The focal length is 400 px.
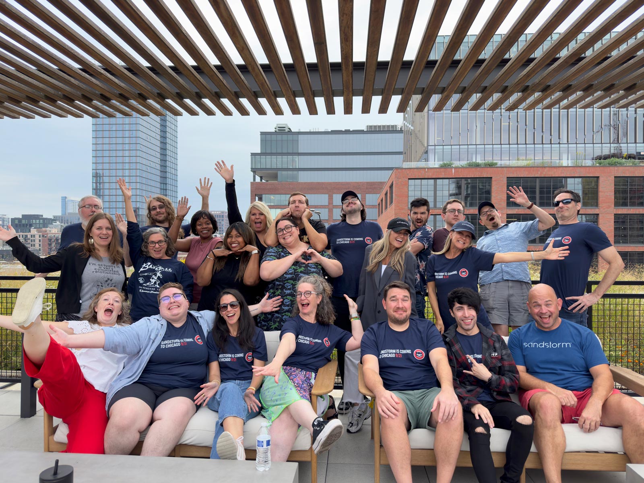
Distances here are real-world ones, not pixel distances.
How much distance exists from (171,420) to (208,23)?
2472 millimetres

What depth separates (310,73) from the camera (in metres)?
3.10

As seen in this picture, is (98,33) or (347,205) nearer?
(98,33)

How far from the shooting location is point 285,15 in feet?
7.42

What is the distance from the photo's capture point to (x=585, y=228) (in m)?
3.49

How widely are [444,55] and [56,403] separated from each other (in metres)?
3.38

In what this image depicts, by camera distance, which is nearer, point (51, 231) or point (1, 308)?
point (1, 308)

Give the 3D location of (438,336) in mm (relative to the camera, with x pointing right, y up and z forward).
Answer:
(852, -691, 2891)

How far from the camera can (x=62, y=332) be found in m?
2.35

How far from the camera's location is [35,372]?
7.38 feet

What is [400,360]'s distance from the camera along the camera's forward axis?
2850 mm

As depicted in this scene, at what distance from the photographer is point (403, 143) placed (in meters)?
74.9

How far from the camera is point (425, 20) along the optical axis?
7.75ft

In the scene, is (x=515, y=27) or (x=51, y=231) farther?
(x=51, y=231)

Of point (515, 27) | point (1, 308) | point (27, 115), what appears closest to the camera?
point (515, 27)

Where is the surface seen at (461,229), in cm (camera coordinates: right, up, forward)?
(120, 11, 342)

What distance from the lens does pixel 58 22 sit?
237 centimetres

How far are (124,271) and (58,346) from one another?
4.88ft

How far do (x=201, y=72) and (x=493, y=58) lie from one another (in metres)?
2.13

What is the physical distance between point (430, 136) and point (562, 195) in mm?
45553

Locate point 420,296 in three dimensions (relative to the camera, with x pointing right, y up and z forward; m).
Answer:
(0.98, -0.54, 3.91)

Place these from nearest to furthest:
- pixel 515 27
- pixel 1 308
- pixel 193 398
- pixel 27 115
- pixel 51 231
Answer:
pixel 515 27 < pixel 193 398 < pixel 27 115 < pixel 1 308 < pixel 51 231

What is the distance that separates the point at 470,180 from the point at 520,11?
3560 cm
